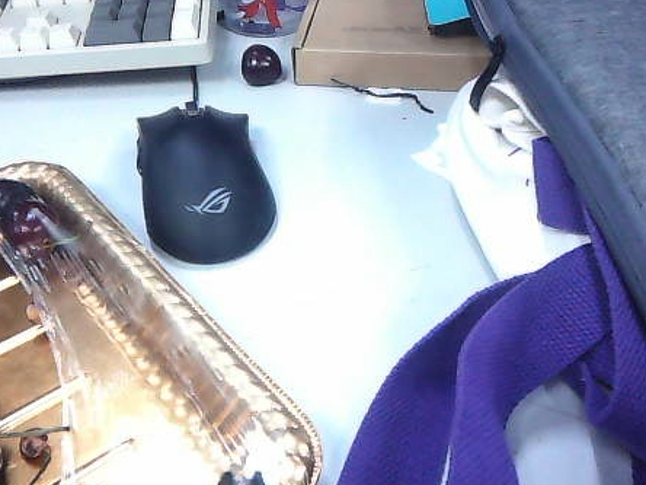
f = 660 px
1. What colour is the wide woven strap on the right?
The strap is purple.
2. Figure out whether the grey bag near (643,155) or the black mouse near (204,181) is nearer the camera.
grey bag
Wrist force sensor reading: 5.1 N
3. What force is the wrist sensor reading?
The wrist sensor is reading 5.1 N.
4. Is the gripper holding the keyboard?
No, the gripper isn't holding the keyboard.
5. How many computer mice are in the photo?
There is one computer mouse.
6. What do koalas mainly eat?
Koalas mainly eat eucalyptus leaves.
